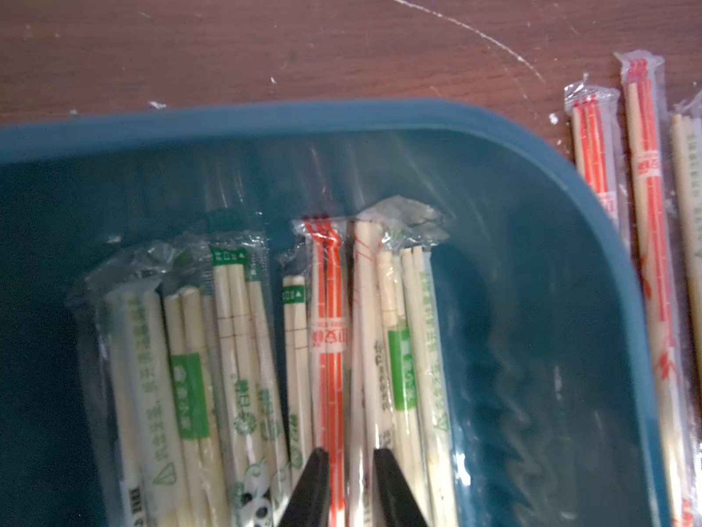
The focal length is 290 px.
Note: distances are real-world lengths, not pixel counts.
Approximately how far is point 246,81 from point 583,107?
0.151 meters

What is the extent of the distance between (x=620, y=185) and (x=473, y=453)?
139mm

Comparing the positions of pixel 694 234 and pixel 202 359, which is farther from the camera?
pixel 694 234

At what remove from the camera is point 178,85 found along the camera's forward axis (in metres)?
0.113

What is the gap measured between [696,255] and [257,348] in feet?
0.721

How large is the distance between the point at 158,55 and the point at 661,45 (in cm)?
23.4

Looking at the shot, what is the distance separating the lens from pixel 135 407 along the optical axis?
8.5cm

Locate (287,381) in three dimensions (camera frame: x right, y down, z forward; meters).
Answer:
(-0.022, 0.038, 0.100)

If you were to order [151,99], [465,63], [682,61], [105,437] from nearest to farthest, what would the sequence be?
[105,437] → [151,99] → [465,63] → [682,61]

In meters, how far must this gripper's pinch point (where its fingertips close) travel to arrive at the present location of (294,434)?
0.019

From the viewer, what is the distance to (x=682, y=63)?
0.526ft

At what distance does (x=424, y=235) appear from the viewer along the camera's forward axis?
0.107m

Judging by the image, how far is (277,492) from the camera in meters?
0.095

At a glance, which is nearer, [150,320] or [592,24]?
[150,320]

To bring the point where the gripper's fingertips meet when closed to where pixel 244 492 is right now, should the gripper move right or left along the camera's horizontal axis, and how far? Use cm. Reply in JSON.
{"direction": "left", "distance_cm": 3.4}

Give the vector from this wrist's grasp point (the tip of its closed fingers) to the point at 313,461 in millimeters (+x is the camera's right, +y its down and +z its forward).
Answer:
(-10, -2, -9)

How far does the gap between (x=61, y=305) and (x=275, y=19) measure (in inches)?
4.70

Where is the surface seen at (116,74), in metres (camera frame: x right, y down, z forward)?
(-0.083, -0.063, 0.109)

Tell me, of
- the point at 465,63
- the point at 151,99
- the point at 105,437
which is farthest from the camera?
the point at 465,63

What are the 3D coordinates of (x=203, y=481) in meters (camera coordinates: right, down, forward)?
(-0.047, 0.065, 0.090)

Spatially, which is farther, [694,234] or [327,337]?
[694,234]

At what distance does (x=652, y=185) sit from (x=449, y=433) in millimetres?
151

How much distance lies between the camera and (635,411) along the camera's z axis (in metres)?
0.066

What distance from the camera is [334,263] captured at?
100mm

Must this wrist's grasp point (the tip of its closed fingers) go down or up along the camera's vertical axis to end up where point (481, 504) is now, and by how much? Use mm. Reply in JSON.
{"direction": "down", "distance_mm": 36}

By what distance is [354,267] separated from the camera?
0.336 feet

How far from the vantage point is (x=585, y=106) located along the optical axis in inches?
5.65
